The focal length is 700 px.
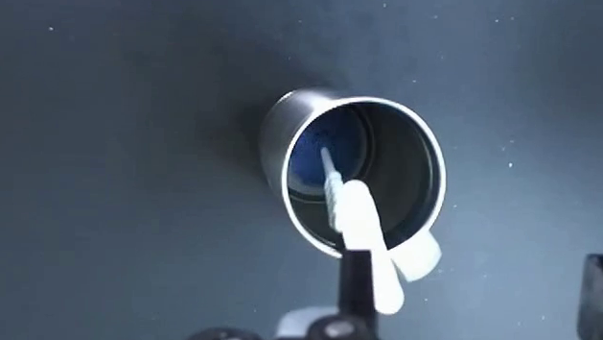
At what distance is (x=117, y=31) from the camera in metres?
0.56

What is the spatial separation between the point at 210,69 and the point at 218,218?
0.12 meters

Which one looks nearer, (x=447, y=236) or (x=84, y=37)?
(x=84, y=37)

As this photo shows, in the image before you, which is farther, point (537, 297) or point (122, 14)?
point (537, 297)

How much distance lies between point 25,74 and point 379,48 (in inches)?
10.80

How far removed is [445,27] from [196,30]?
0.20 metres

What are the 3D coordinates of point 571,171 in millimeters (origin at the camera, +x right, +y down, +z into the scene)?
(237, 1, 602)

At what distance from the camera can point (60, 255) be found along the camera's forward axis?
0.58 metres

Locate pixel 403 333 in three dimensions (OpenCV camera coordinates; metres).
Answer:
(0.090, 0.145, 0.610)

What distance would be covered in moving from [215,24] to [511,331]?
1.209 ft

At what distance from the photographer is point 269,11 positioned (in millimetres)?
566

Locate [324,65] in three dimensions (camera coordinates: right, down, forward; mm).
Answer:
(19, -84, 575)

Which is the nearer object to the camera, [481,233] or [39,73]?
[39,73]

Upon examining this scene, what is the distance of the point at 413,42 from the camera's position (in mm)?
578

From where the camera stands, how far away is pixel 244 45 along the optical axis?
1.864ft

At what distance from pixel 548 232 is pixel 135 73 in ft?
1.23

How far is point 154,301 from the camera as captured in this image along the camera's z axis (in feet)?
1.93

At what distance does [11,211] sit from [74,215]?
4.7cm

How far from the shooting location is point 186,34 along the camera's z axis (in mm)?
564

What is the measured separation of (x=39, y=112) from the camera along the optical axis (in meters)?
0.56

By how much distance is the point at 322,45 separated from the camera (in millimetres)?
573
